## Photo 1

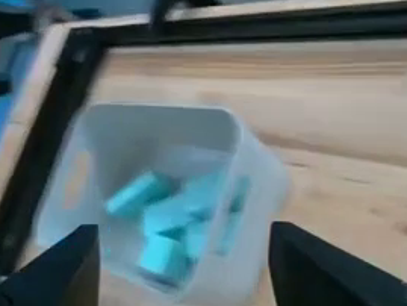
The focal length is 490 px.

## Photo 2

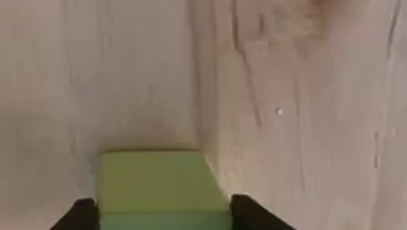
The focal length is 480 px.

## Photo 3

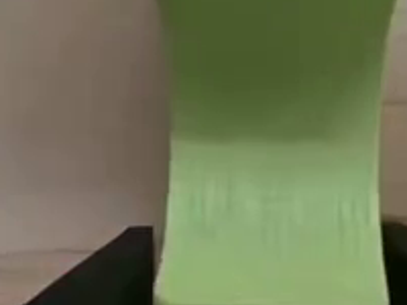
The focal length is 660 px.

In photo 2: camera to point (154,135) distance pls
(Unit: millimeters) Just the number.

128

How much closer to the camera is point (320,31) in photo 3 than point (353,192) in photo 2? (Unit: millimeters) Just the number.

63

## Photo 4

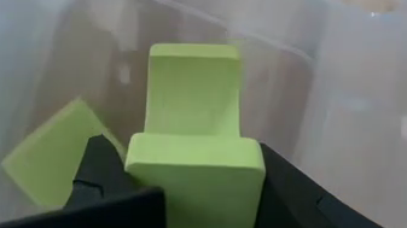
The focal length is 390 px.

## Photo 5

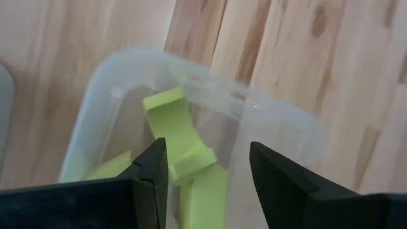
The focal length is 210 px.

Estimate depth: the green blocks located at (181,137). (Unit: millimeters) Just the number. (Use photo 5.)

150

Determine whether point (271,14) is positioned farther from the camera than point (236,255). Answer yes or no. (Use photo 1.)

Yes

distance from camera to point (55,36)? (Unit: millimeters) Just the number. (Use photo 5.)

146

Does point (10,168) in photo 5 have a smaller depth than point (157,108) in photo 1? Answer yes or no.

Yes

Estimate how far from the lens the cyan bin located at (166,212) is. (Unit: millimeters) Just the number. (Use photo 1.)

436

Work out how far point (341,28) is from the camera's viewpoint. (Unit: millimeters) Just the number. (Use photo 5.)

236

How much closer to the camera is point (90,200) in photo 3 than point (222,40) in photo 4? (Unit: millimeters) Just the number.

50

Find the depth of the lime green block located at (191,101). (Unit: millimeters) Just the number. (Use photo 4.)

119

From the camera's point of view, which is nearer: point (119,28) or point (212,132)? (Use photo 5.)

point (119,28)

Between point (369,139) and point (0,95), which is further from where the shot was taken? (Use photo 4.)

point (369,139)

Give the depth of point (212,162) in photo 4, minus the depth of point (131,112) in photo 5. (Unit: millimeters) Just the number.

-85

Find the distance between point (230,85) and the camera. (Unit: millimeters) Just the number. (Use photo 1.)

468

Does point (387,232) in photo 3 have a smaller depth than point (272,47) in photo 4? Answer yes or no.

Yes

